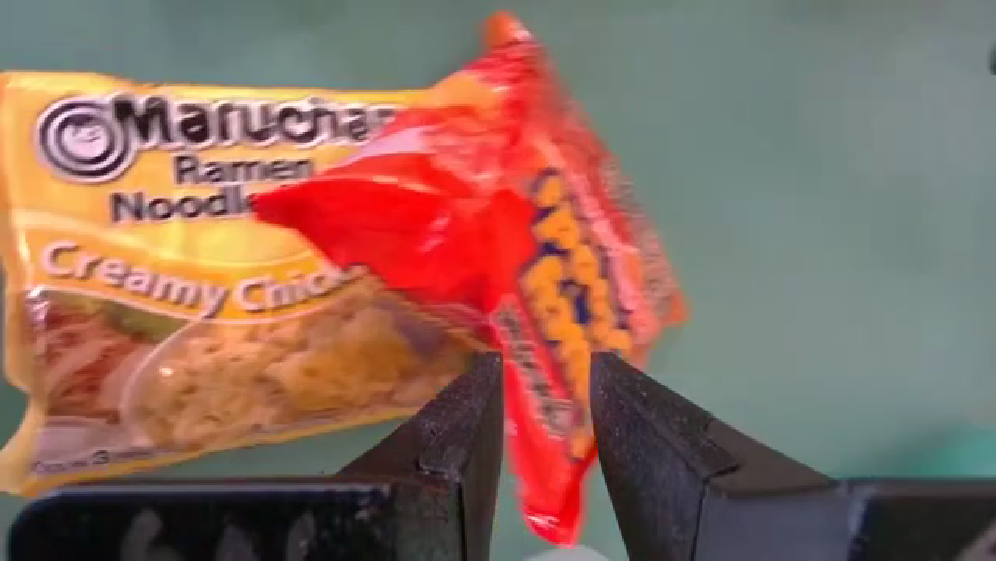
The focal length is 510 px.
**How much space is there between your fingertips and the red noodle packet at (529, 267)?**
4.1cm

